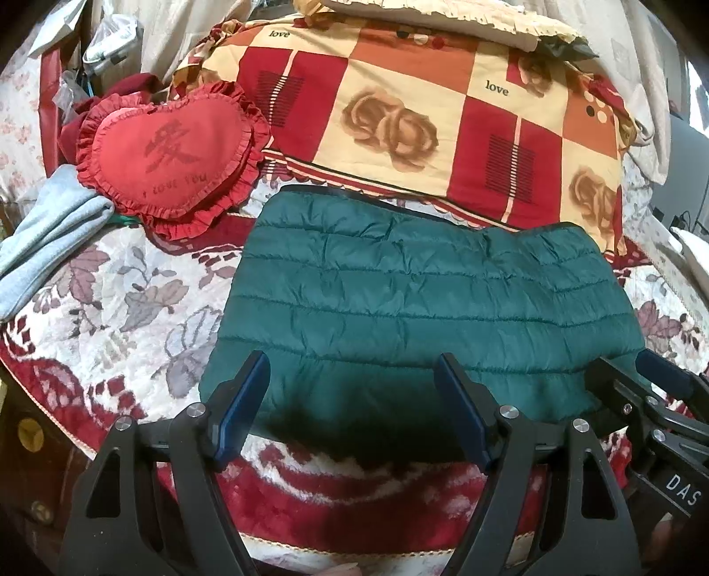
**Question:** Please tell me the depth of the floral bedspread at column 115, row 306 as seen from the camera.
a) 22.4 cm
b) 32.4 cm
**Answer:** b

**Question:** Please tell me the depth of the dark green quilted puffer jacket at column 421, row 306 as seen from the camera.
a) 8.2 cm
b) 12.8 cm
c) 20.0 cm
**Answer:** c

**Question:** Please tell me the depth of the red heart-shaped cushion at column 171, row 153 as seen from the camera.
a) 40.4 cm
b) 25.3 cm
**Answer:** a

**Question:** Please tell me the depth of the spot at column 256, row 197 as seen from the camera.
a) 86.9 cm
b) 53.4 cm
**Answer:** b

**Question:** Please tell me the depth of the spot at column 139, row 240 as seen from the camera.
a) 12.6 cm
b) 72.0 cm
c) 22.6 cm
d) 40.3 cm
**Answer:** d

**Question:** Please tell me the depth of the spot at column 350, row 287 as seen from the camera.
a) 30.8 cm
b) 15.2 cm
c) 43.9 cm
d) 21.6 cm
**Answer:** d

